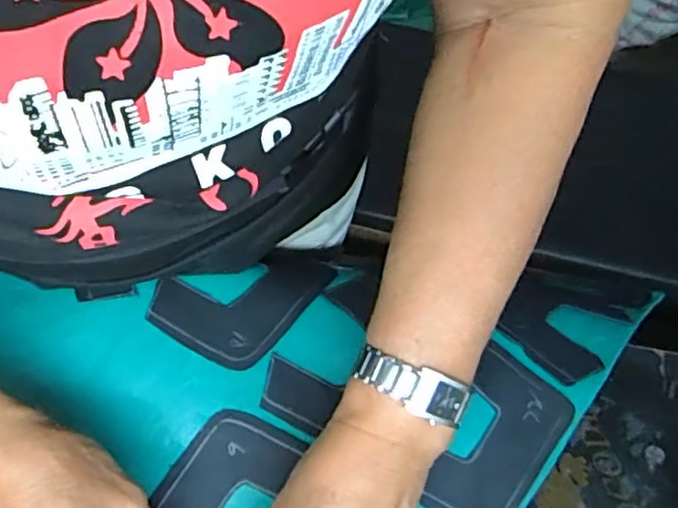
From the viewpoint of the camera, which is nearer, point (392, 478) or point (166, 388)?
point (392, 478)

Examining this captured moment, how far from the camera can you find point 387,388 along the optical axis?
0.285 m

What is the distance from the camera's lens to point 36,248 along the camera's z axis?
255 mm

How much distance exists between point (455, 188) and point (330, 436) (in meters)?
0.128

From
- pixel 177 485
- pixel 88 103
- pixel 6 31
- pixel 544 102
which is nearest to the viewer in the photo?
pixel 6 31

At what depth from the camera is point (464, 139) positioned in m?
0.286

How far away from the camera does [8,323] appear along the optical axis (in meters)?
0.370

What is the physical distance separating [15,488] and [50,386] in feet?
0.354

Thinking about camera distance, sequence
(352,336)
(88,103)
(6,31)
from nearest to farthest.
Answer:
(6,31)
(88,103)
(352,336)

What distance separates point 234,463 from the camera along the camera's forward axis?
0.347m

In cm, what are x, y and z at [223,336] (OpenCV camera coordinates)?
(-7.0, 5.1, 37.7)

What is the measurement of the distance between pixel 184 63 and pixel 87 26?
2.7 cm

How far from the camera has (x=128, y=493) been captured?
283 millimetres

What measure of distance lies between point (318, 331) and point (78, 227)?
0.578ft

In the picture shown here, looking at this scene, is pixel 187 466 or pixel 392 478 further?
pixel 187 466

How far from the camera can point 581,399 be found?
1.182 feet

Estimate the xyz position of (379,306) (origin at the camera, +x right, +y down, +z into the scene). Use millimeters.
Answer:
(19, 26, 304)

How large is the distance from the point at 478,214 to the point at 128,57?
0.529 ft

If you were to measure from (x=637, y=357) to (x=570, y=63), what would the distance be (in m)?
0.205

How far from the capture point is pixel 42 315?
0.375 m

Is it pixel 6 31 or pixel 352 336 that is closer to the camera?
pixel 6 31

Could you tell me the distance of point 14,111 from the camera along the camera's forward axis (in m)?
0.177

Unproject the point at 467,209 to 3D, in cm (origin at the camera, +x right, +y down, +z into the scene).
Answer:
(5.7, -1.9, 28.3)
